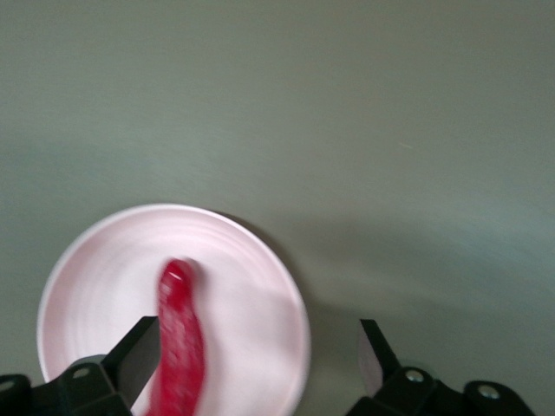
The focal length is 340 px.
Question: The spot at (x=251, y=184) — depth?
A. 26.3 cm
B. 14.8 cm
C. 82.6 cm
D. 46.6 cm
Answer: A

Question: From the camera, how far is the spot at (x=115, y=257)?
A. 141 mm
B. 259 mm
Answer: B

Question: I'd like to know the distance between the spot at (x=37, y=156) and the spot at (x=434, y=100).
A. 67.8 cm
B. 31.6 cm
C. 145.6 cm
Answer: B

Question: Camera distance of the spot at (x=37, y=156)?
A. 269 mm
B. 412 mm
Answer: A

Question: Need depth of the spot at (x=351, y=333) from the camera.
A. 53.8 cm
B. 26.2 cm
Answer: B

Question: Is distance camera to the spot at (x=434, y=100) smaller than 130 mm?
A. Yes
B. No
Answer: B

